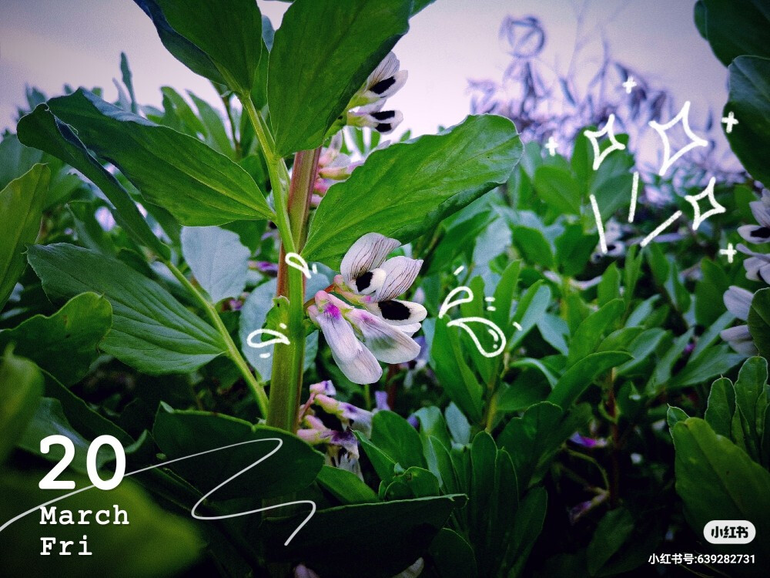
From where the picture was taken, the large green leaf seen at [165, 162] is about 199 mm away.
From where the picture was taken, the leaf stem seen at [225, 337] is about 231 mm away.
From where the picture was taken, pixel [765, 495] is about 202 mm away.
From where the picture was taken, the flower petal seen at [384, 338] is about 203 mm away.
From where the picture was taken, pixel [214, 290] is about 274 mm away.
From where the picture was taken, pixel [498, 337] is about 294 mm away.
